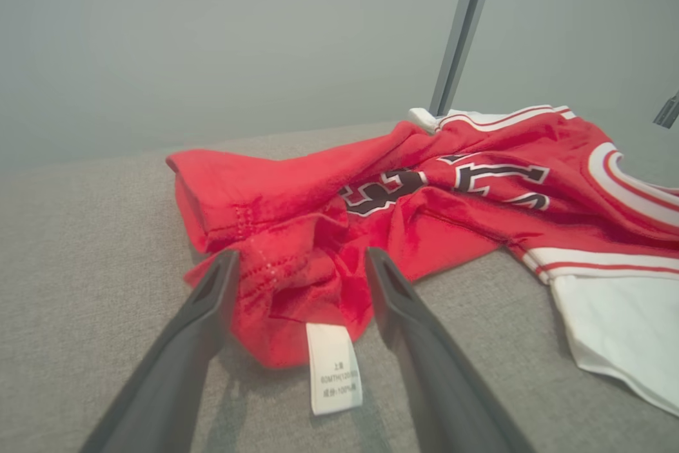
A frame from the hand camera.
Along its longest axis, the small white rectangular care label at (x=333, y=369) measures 0.031 m.
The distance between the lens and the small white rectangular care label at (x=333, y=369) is 0.122 m.
